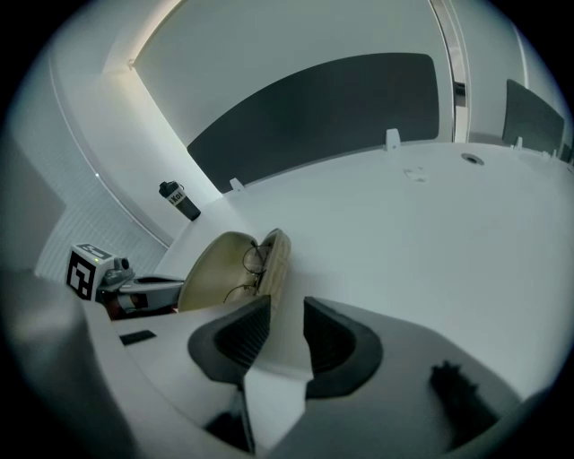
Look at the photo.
Query: Given pixel <361, 232> and pixel <231, 190>, return the one farther from the camera.
Result: pixel <231, 190>
Query: Pixel <349, 157> is how far from the camera, in m? Roughly is fine. Just the number.
Result: 0.34
Query: how far past pixel <257, 328> is pixel <280, 341>, depth-wise
Use m. Roughly is fine. Just the number.
Result: 0.05
